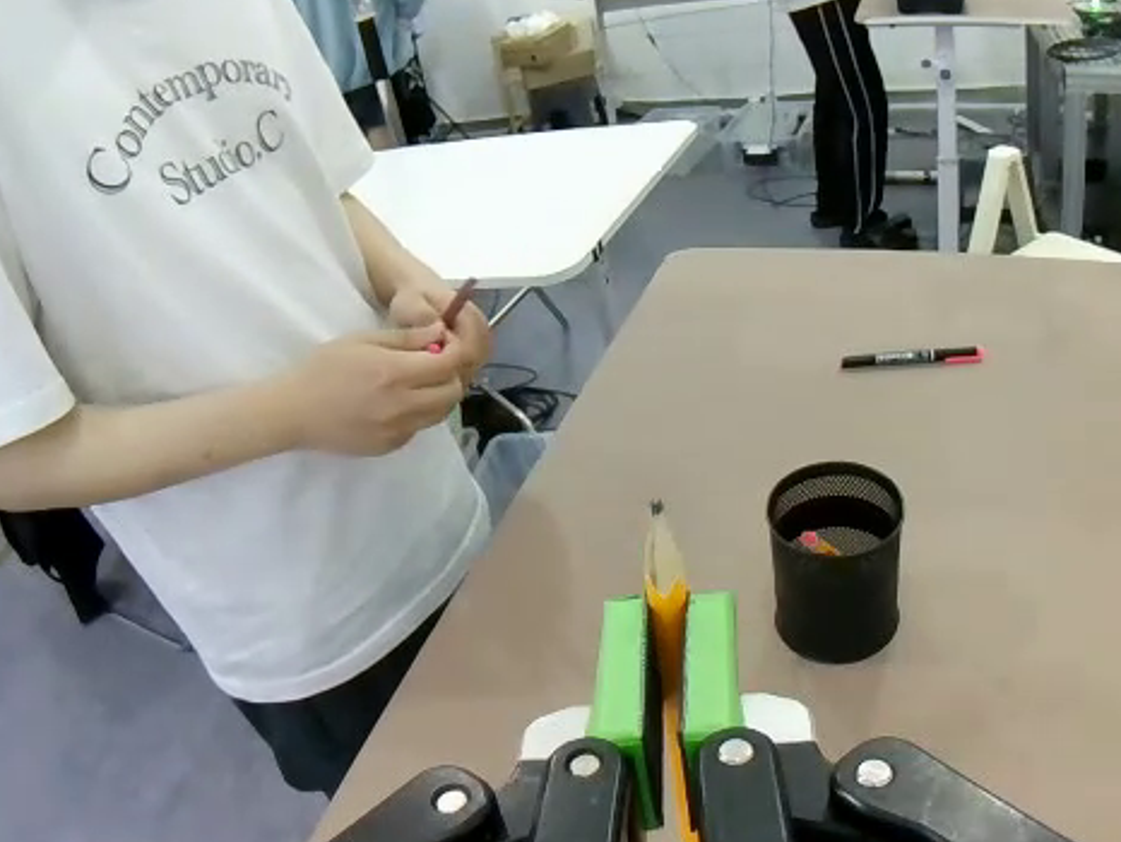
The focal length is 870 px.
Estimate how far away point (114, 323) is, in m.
0.46
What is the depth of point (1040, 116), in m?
2.83
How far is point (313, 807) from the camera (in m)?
1.52
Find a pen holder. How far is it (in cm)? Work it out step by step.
Location: (835, 516)
Edges: (835, 463), (835, 662)
Apparent size = 662 - 463 = 199 px
True size: about 12.7 cm
Distance from the camera = focal length * true size / apparent size = 870 * 12.7 / 199 = 55.5 cm
